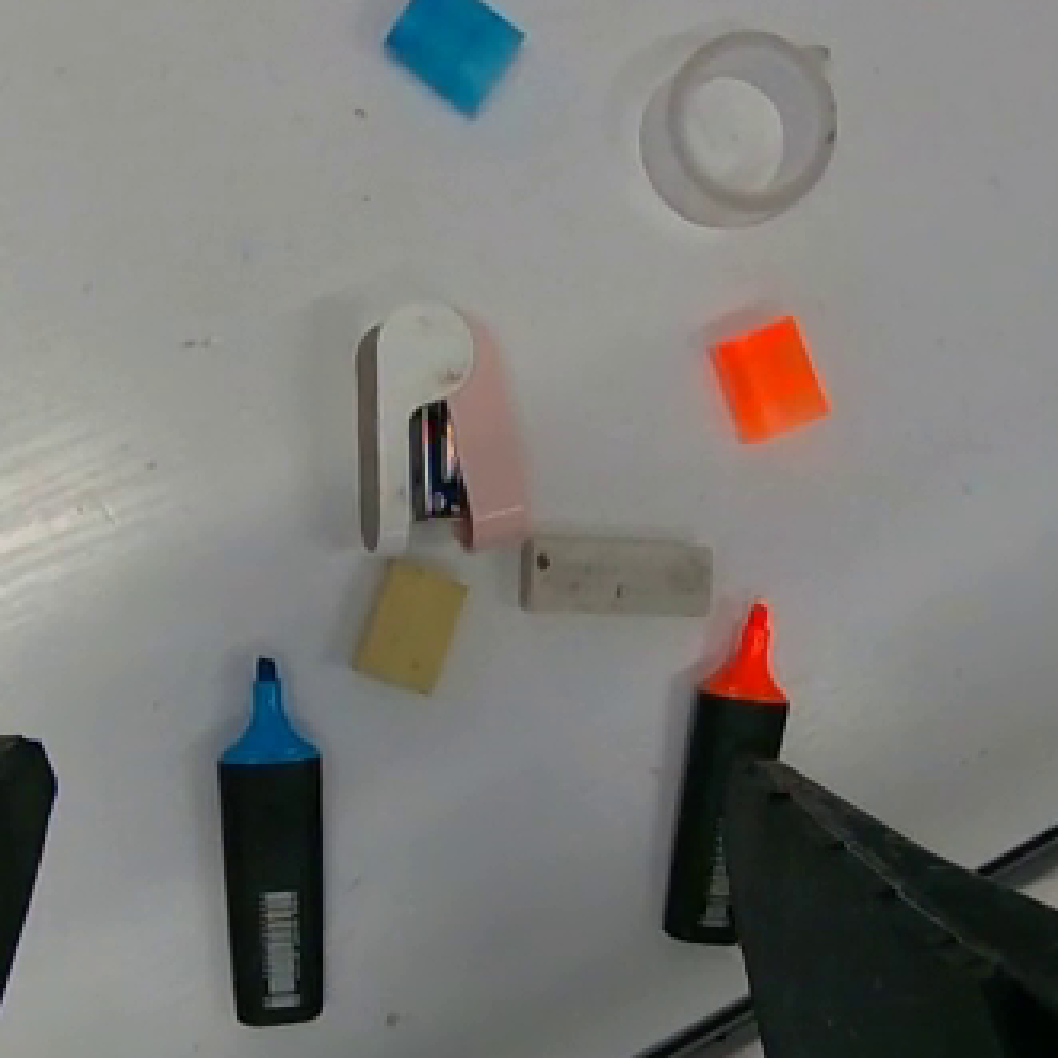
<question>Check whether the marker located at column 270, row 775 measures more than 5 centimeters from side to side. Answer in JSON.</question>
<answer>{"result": false}</answer>
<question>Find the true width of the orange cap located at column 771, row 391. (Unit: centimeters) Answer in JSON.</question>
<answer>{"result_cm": 3}</answer>
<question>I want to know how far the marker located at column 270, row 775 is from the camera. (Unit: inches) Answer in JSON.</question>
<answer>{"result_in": 13}</answer>
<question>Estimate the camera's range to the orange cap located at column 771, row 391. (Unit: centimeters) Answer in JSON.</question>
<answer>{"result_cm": 36}</answer>
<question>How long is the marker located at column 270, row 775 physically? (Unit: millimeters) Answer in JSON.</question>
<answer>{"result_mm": 99}</answer>
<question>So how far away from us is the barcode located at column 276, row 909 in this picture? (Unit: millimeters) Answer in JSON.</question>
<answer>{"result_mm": 335}</answer>
